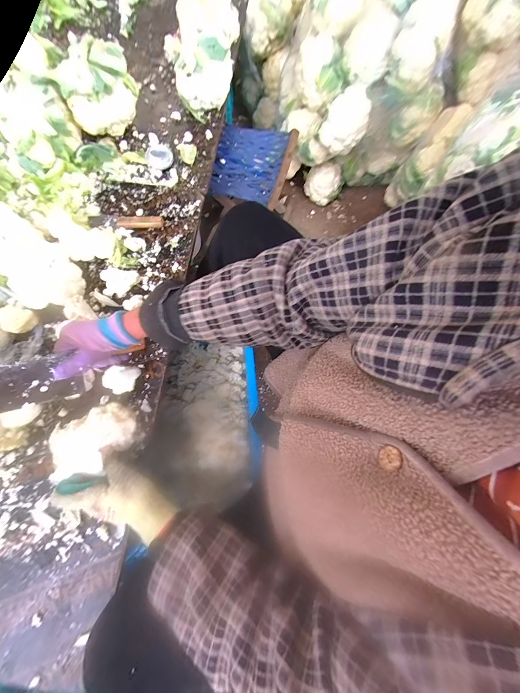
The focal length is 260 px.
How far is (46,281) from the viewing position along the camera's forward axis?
502 millimetres

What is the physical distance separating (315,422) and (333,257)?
6.06 inches

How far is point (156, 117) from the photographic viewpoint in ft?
2.521

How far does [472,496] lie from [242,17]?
5.963 feet

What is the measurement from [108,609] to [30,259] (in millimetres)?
633

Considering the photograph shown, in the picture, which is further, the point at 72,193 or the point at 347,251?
the point at 72,193

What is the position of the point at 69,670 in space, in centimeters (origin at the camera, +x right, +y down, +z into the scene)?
(-28.0, 47.6, 38.8)

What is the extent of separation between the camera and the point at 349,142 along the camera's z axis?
33.67 inches

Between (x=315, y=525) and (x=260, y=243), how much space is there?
0.410m

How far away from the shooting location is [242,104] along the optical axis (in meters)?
1.382

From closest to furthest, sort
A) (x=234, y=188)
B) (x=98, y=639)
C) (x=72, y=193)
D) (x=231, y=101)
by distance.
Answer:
(x=98, y=639), (x=72, y=193), (x=234, y=188), (x=231, y=101)

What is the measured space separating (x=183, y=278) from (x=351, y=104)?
775mm

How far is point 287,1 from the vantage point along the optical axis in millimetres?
1207

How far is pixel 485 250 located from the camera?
146 millimetres

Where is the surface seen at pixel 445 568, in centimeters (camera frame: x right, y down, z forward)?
(10.1, 12.1, 14.4)

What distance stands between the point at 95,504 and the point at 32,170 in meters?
0.752

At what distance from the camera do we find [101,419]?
16.66 inches

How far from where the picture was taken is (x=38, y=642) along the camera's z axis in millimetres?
397

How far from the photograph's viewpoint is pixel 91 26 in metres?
0.949

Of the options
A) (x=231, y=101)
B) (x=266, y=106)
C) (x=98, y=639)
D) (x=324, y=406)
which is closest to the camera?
(x=324, y=406)

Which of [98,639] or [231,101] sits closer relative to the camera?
[98,639]

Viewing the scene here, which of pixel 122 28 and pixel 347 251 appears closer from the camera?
pixel 347 251

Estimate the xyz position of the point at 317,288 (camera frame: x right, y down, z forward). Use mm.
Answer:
(59, -60, 272)
